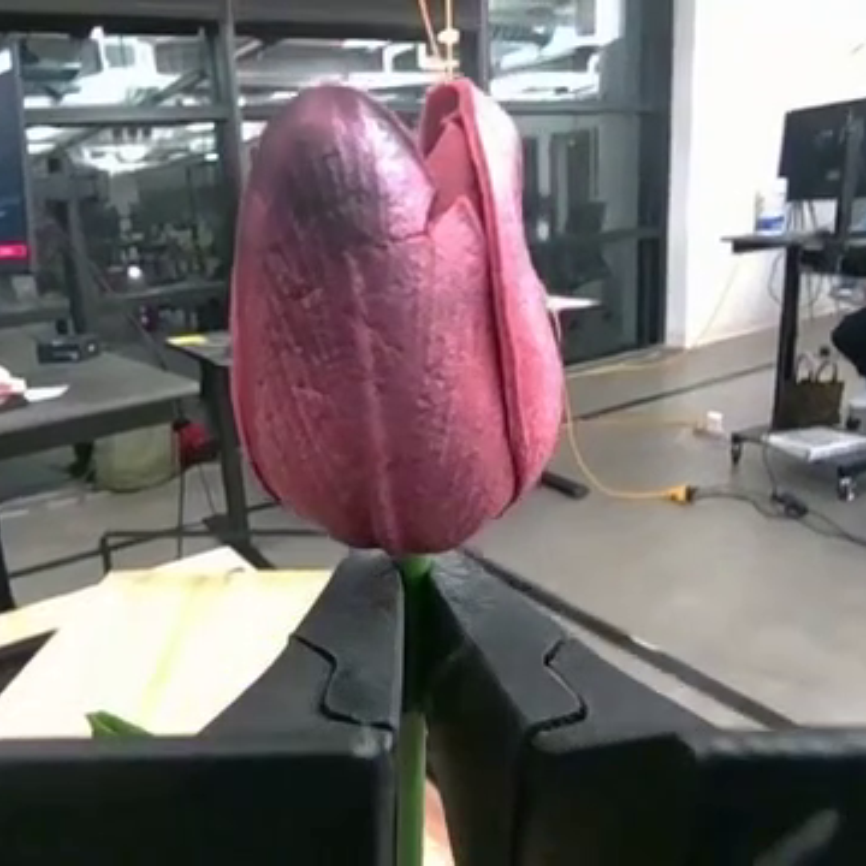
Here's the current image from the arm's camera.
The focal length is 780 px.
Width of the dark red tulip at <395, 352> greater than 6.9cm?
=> no
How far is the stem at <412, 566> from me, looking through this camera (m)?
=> 0.095
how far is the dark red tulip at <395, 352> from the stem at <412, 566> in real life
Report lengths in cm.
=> 2.7
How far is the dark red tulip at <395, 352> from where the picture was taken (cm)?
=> 8.5
